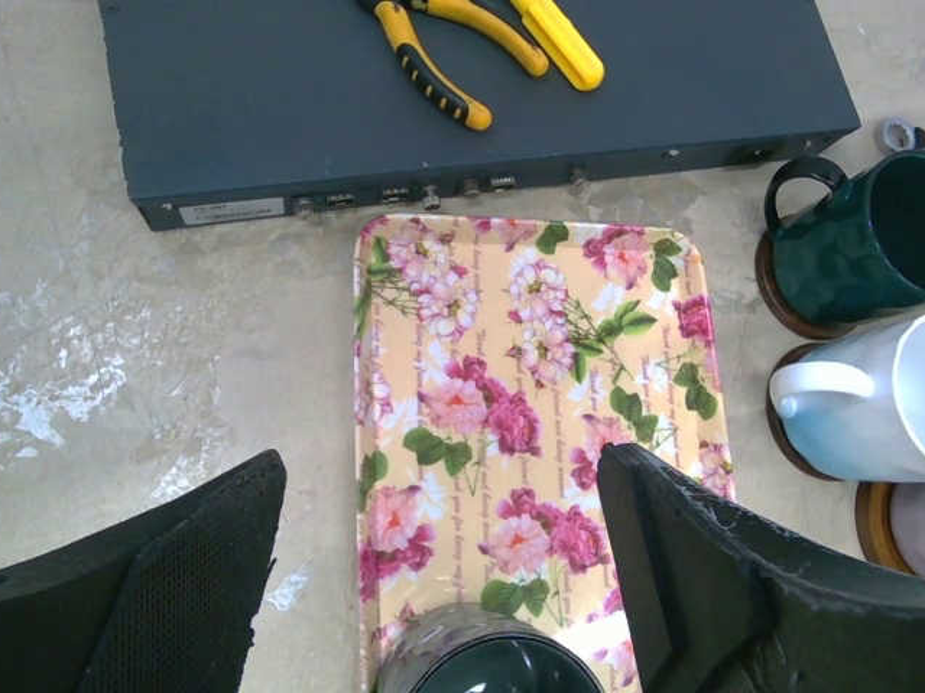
**Question:** Turning the camera which way, left or right, would fail to move the dark mug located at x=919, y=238 toward the centre of the frame?
**Answer:** left

**Question:** If you cut the picture in two and binned the half with the dark mug, which half, right or left, did you bin?
**Answer:** right

**Question:** For someone standing in front of the camera and facing it, is the white cup to their left or right?
**Answer:** left

**Question:** Should the camera pan left to bring the white cup to the centre of the shot?
**Answer:** no

